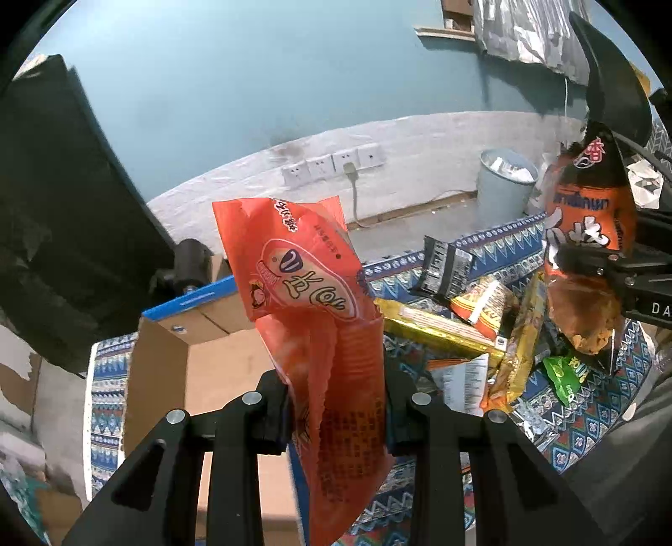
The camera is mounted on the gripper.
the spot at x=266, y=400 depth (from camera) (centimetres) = 8
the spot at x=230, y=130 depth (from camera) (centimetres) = 63
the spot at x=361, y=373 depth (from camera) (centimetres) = 8
